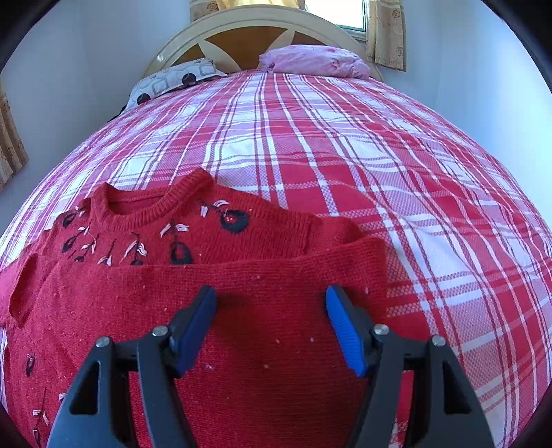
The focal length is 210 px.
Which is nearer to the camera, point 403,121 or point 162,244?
point 162,244

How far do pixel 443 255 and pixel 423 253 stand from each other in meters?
0.023

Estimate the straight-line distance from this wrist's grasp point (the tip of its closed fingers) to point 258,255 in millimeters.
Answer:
26

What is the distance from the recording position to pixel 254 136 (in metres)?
0.278

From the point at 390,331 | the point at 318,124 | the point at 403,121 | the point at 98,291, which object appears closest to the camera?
the point at 390,331

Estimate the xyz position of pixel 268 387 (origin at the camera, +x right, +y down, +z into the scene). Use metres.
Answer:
(0.000, 0.073, 0.083)

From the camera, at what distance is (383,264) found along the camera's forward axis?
11.4cm

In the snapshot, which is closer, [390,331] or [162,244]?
[390,331]

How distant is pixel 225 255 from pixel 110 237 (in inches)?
5.00

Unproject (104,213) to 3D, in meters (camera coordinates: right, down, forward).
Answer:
(-0.183, -0.025, 0.181)

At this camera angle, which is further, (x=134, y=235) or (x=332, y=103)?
(x=332, y=103)

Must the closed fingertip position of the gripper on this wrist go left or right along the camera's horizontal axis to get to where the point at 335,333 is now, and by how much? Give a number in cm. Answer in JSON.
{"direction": "right", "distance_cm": 3.3}

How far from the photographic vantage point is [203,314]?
0.297 feet

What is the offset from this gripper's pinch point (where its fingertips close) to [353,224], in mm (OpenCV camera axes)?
(61, -44, 17)

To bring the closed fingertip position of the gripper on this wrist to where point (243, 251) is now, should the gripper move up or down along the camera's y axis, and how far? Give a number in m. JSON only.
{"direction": "up", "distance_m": 0.026}

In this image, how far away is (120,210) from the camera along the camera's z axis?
0.619 ft

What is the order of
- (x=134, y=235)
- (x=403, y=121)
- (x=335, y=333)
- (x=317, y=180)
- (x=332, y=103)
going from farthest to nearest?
(x=332, y=103), (x=403, y=121), (x=317, y=180), (x=134, y=235), (x=335, y=333)

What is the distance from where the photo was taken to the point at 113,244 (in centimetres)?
15.7

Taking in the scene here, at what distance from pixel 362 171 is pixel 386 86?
0.956 meters

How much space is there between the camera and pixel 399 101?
487 millimetres

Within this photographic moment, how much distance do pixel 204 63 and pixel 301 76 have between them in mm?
602

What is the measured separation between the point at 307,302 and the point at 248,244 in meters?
0.057

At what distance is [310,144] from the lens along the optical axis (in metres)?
0.248

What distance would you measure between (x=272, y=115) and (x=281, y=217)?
28.1 centimetres

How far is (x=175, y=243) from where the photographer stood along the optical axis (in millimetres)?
153

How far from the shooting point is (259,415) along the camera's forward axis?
0.074 metres

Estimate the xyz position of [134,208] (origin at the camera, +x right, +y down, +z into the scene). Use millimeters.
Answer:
(-141, -29, 189)
